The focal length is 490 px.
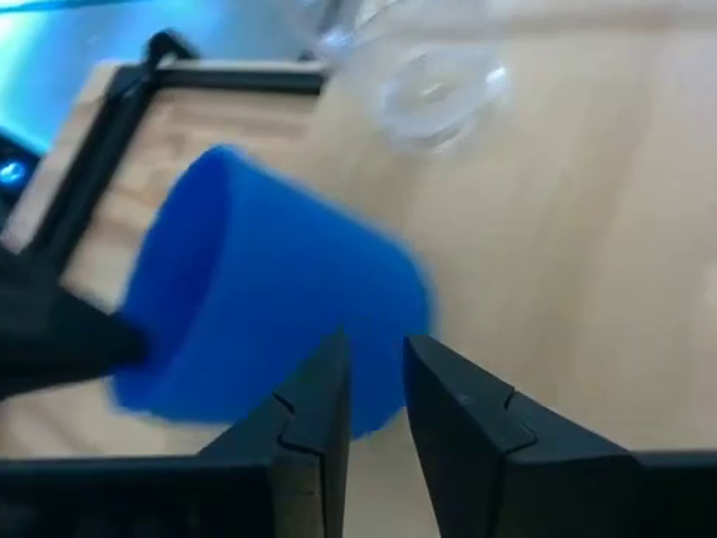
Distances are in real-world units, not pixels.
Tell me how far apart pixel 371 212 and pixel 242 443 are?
0.19m

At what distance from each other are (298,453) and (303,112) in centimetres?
48.0

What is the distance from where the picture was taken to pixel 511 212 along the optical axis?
0.694 ft

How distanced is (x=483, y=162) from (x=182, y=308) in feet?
0.48

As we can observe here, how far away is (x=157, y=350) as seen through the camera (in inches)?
6.77

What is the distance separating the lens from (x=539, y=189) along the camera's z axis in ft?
0.69

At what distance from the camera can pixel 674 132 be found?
0.19m

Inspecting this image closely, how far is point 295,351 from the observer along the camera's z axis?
0.15 metres

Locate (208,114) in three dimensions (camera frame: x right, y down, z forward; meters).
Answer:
(-0.178, -0.183, 0.569)

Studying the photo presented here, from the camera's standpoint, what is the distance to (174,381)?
136 millimetres

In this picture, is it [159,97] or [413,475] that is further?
[159,97]

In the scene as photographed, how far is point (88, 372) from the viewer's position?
163 mm

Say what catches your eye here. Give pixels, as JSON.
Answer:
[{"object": "clear cup", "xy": [433, 82]}]

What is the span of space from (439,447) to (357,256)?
3.34 inches

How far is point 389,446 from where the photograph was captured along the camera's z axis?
20.2 centimetres

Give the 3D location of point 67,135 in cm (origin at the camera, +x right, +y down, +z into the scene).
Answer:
(-42.6, -19.6, 69.3)

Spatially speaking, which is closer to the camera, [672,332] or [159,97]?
[672,332]

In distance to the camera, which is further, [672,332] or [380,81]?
[380,81]
